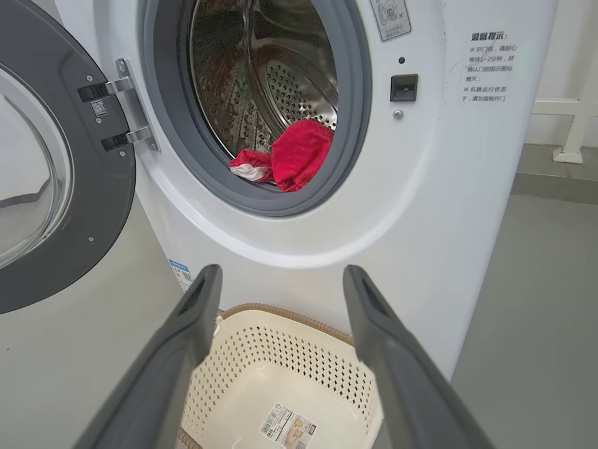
Please tell me the depth of the Chinese notice near (488, 66) as seen from the camera. Round it.
About 24 centimeters
Please tell me the depth of the washing machine near (434, 188) as seen from the camera. Round it.
About 30 centimeters
Please tell me the depth of the point at (480, 55) as seen from the camera. Round it.
About 24 centimeters
Please tell me the depth of the point at (501, 96) as seen from the camera. Round it.
About 24 centimeters
Please tell me the depth of the point at (273, 102) as seen from the camera. Round it.
About 78 centimeters
Please tell me the depth of the point at (421, 244) as seen from the camera. Round it.
About 34 centimeters
